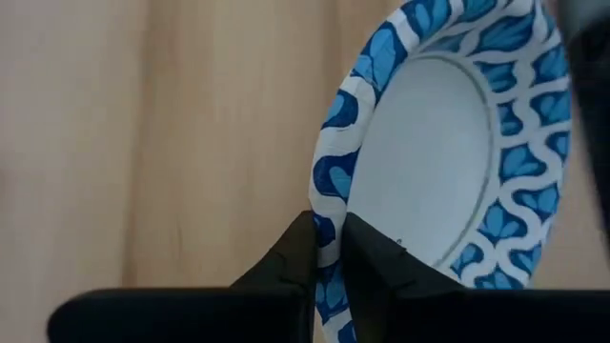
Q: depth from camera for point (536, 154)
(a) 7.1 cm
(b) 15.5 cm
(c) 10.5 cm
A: (b)
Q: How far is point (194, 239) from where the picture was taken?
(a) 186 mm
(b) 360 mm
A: (a)
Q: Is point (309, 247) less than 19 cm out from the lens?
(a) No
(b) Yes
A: (b)
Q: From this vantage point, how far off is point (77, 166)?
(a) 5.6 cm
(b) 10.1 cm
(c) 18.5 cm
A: (c)
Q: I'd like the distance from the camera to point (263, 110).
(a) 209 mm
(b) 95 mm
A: (a)
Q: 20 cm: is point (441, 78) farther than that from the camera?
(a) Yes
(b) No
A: (b)
